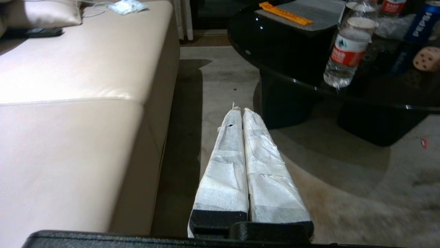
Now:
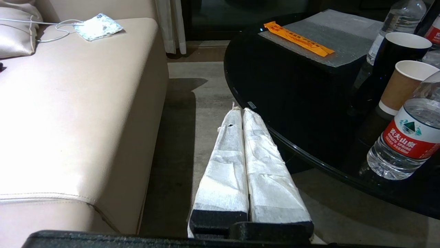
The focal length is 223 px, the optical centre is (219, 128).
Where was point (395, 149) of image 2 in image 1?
[336, 62]
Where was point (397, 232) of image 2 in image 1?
[364, 165]
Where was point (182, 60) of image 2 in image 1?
[190, 45]
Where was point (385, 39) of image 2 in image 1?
[345, 7]
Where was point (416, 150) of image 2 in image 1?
[346, 59]
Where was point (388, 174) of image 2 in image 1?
[335, 84]
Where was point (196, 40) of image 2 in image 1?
[201, 29]
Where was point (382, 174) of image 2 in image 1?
[331, 83]
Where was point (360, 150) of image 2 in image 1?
[320, 74]
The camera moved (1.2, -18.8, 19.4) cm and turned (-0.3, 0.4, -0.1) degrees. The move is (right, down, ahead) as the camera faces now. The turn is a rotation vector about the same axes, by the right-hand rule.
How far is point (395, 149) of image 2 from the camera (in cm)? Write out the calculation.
In image 1: (336, 62)
Lens distortion: small
With the camera's turn undone = (336, 62) rotated by (0.3, -0.4, 0.1) degrees = (334, 61)
Shift in y = 61 - 149 = -88 px
Pixels from centre = 61 - 128 = -67 px
Depth = (focal length × move down - pixels from centre × move ahead) / shift = (223 × (-18.8) - (-67) × 19.4) / (-88) = (-4192.4 - (-1299.8)) / (-88) = -2892.6 / (-88) = 32.9 cm
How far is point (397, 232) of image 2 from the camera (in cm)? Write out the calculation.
In image 1: (364, 165)
Lens distortion: small
With the camera's turn undone = (364, 165) rotated by (0.3, -0.4, 0.1) degrees = (362, 164)
Shift in y = 164 - 232 = -68 px
Pixels from centre = 164 - 128 = 36 px
Depth = (focal length × move down - pixels from centre × move ahead) / shift = (223 × (-18.8) - 36 × 19.4) / (-68) = (-4192.4 - 698.4) / (-68) = -4890.8 / (-68) = 71.9 cm
